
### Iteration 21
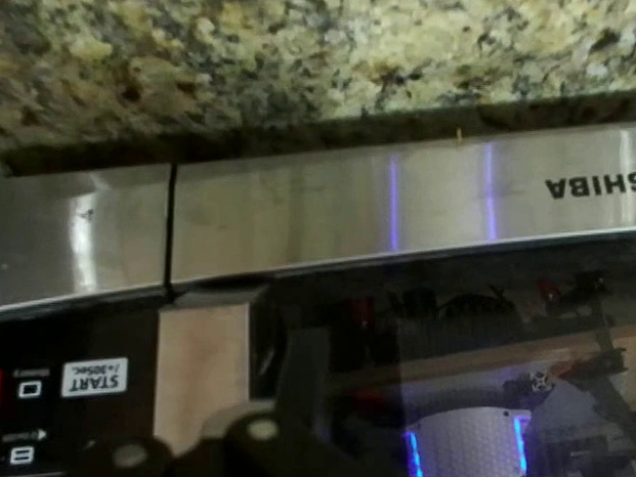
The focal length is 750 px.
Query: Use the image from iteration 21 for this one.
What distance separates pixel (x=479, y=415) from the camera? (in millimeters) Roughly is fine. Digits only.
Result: 223

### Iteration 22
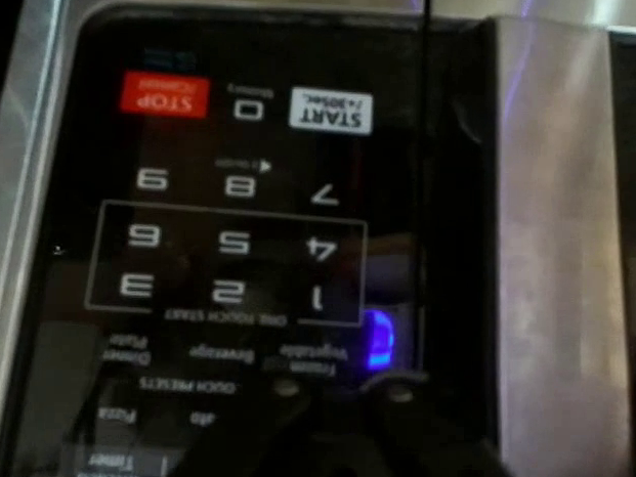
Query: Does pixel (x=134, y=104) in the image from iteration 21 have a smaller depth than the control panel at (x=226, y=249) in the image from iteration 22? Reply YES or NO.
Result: NO
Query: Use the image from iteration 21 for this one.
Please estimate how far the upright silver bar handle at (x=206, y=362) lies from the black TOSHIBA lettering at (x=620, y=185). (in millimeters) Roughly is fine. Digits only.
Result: 146
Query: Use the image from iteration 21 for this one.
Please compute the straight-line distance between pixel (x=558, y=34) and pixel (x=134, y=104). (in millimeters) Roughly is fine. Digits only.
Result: 153
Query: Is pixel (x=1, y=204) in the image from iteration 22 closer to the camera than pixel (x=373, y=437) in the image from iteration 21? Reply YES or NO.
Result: YES
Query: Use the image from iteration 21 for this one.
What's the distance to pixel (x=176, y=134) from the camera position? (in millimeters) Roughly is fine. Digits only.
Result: 299
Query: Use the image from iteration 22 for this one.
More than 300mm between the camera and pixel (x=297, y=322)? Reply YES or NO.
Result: NO
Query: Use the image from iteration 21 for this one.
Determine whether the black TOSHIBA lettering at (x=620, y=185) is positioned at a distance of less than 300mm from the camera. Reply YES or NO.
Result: YES
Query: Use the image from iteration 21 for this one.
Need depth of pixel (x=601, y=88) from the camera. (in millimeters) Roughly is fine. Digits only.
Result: 282
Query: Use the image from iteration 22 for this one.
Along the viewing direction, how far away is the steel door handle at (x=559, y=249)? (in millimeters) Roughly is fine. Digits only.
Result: 137
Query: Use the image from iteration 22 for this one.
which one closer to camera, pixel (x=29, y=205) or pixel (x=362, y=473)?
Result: pixel (x=362, y=473)
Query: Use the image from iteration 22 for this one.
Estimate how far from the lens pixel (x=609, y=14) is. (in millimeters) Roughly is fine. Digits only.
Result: 195
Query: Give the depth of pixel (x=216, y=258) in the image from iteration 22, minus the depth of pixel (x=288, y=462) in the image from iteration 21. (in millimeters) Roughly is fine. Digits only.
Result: 67
